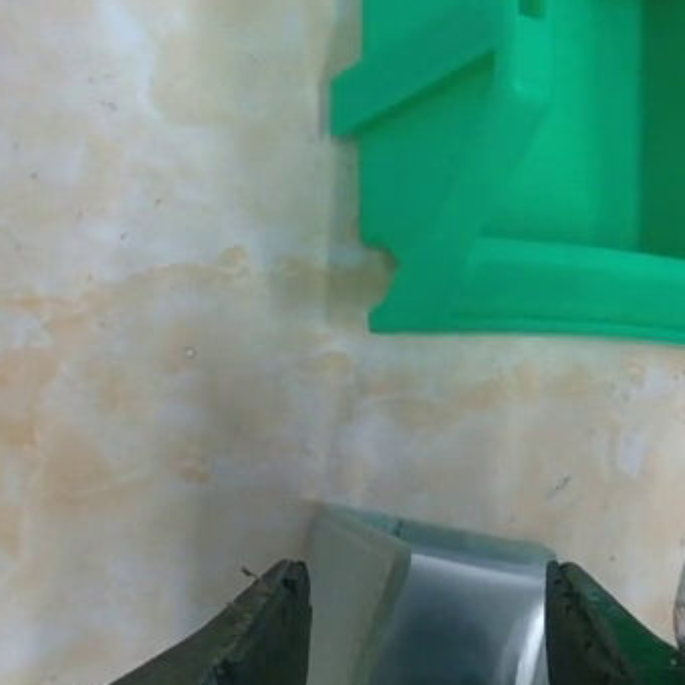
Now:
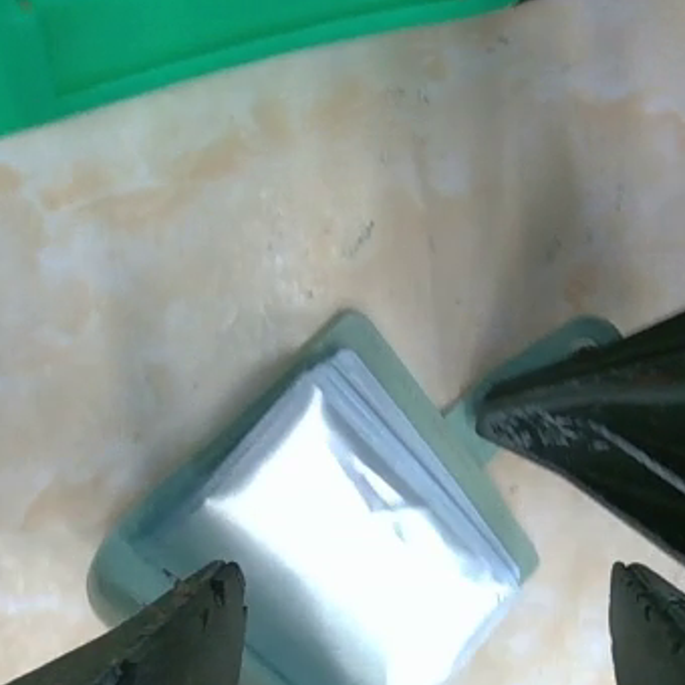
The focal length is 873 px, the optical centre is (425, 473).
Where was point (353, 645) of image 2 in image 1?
out of view
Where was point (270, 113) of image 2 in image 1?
[525, 374]
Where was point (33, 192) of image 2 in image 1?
[355, 378]
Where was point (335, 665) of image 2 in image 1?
out of view
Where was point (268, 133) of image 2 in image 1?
[520, 388]
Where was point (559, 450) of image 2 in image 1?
out of view
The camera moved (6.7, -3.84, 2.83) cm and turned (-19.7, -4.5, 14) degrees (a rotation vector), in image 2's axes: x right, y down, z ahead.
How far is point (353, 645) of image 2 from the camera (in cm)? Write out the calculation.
Match in image 1: out of view, so can't triangulate
Estimated depth ≈ 25.2 cm
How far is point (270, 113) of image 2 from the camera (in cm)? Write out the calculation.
Match in image 1: (525, 374)
Lens distortion: small
Corrected for the turn = (525, 374) rotated by (19.7, 4.5, -14) degrees = (540, 9)
Parallax in x = 540 − 270 = 270 px
Pixels from centre = 540 − 425 = 115 px
Depth = (focal length × move right − pixels from centre × move ahead) ÷ parallax = (873 × 6.7 − 115 × 2.83) ÷ 270 = (5849.1 − 325.45) ÷ 270 = 5523.65 ÷ 270 = 20.5 cm
